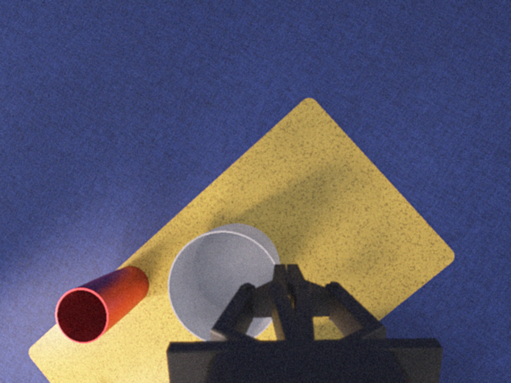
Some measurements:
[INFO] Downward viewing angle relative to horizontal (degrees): 84 degrees
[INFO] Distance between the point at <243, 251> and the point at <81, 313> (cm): 15.7 centimetres
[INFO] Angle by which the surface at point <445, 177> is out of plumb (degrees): 90 degrees
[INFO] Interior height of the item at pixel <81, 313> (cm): 7.6 centimetres
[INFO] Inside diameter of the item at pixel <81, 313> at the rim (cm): 4.4 centimetres
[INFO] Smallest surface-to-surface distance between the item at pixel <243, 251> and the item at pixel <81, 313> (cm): 4.8 centimetres
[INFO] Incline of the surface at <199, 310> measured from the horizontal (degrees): 88 degrees
